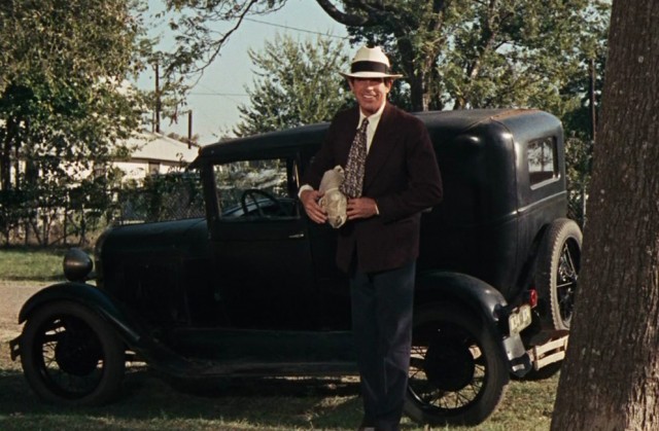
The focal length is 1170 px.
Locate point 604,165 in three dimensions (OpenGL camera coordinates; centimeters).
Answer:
(107, 20, -453)

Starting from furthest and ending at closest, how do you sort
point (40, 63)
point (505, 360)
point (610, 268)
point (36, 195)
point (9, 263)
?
point (36, 195) → point (9, 263) → point (40, 63) → point (505, 360) → point (610, 268)

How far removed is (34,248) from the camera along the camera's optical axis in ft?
91.9

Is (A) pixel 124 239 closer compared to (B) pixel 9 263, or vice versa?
(A) pixel 124 239

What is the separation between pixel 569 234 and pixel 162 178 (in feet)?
62.9

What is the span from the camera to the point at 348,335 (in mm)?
7512

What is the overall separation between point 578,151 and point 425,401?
2254 centimetres

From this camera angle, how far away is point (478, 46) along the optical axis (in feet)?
104

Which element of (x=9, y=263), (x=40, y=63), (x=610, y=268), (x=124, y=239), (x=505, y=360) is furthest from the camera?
(x=9, y=263)

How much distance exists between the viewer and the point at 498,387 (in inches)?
271

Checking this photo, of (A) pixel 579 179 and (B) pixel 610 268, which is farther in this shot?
(A) pixel 579 179

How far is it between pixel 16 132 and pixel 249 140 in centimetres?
2379

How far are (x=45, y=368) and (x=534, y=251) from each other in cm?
353

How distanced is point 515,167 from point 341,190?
214cm

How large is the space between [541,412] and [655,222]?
3235mm

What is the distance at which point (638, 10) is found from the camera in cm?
443

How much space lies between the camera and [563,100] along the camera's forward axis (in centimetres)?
3653

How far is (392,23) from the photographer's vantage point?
29.9 m

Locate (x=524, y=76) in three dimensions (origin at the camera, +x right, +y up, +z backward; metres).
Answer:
(5.50, 3.92, -33.03)

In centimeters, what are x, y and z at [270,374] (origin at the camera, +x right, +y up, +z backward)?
(-38, -103, -755)

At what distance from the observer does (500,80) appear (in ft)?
105

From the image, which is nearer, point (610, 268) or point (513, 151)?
point (610, 268)

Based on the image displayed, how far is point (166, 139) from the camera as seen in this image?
72250 millimetres
